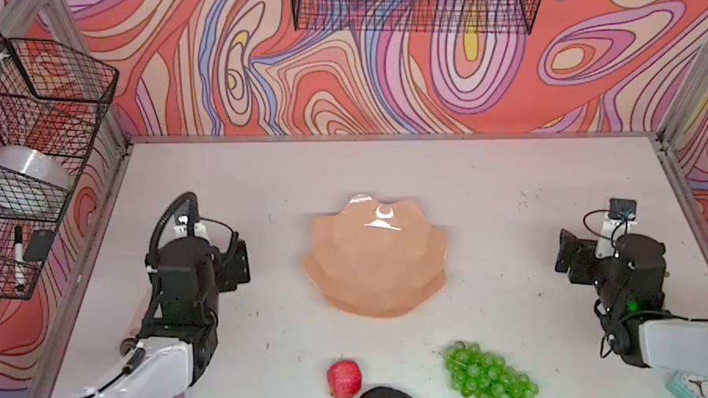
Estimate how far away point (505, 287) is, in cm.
101.3
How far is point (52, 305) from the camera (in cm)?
101.1
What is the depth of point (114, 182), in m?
1.216
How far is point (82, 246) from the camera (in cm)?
110.7
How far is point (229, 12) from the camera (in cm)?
105.3
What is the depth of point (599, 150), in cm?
126.3
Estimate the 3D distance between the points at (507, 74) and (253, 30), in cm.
51.3
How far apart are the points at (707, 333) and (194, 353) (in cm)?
54.3
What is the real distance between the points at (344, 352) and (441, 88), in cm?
58.0
